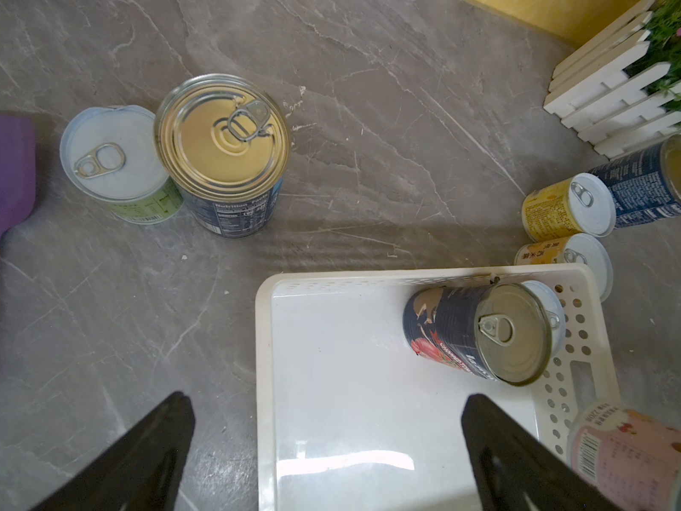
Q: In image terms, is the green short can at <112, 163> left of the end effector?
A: Yes
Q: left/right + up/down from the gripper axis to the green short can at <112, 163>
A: 0.158m left, 0.044m up
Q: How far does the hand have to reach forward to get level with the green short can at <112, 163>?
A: Around 0.156m
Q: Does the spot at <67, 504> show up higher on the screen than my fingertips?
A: No
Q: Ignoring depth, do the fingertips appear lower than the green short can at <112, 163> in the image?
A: Yes
